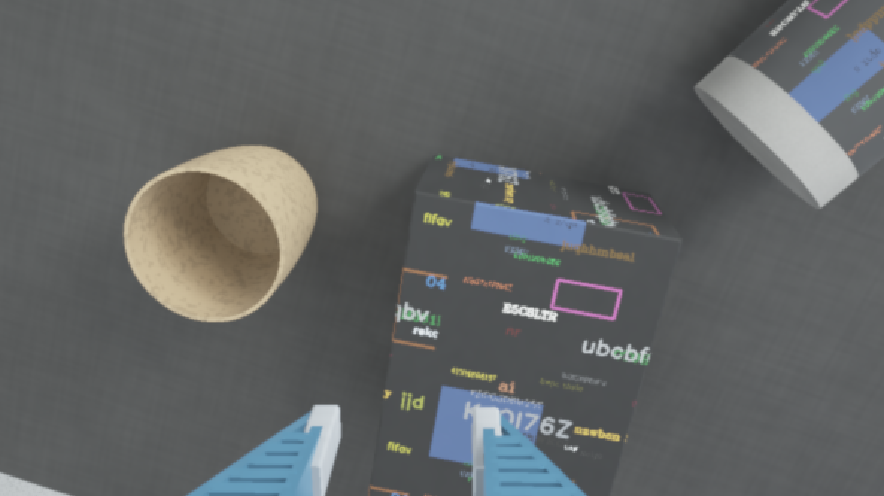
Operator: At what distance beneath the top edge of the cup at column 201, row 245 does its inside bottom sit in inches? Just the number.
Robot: 2
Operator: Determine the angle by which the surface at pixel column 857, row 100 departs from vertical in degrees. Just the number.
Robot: 87
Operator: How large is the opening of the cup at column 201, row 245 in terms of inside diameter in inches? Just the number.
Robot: 2
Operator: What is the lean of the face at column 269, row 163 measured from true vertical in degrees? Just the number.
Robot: 4
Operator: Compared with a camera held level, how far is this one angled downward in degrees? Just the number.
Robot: 69
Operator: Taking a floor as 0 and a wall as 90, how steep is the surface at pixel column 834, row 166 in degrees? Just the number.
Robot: 22
